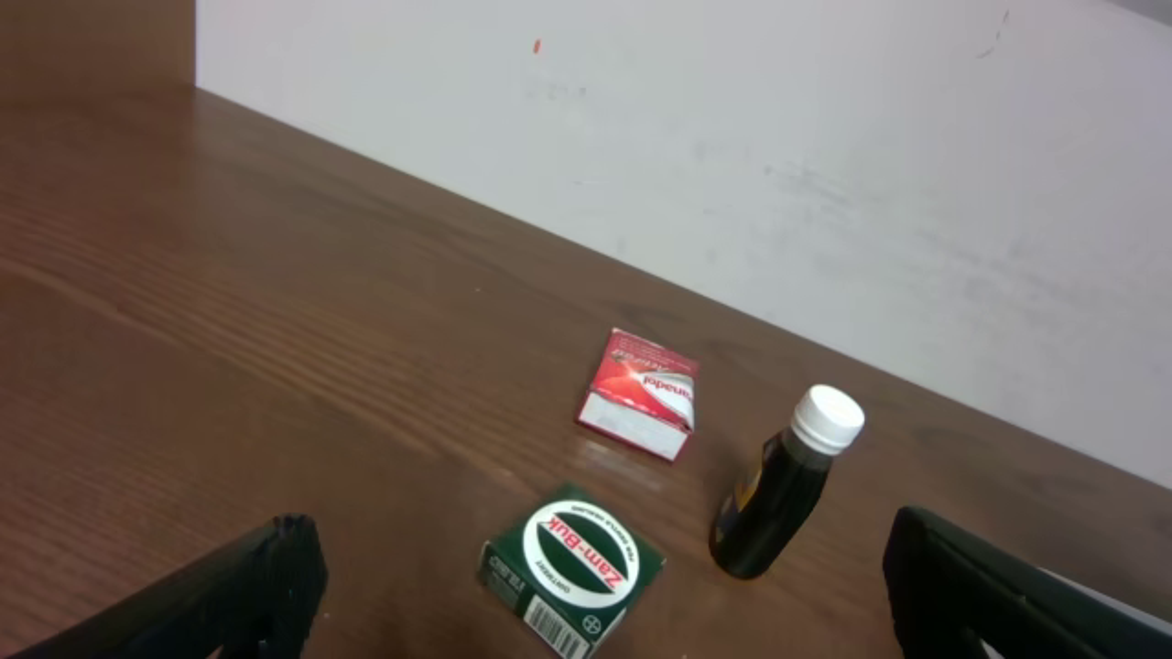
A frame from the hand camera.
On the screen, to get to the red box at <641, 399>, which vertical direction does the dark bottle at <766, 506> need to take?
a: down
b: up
b
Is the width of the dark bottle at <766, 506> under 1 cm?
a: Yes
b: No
b
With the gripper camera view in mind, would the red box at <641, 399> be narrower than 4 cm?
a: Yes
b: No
b
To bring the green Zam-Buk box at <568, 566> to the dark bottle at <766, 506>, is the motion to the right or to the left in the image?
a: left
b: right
b
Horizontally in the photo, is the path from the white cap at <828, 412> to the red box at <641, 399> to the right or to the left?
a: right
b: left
b
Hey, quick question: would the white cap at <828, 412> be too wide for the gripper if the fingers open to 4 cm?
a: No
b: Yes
a
